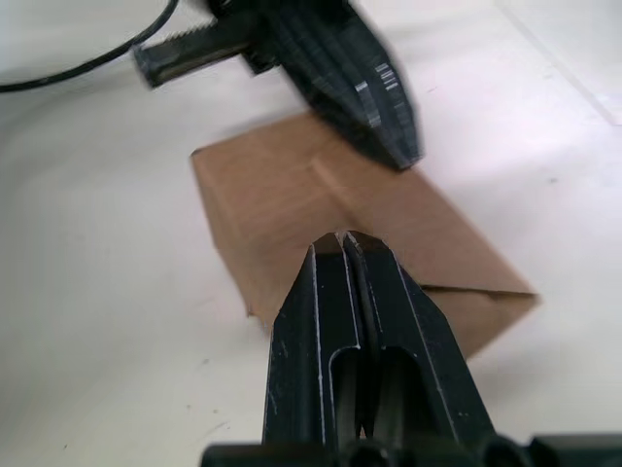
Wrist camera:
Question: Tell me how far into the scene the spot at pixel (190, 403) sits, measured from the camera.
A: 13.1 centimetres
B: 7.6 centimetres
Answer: A

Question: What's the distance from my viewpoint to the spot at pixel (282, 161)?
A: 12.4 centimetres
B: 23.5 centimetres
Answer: A

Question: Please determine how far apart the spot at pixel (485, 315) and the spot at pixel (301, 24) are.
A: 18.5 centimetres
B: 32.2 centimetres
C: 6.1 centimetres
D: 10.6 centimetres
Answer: D

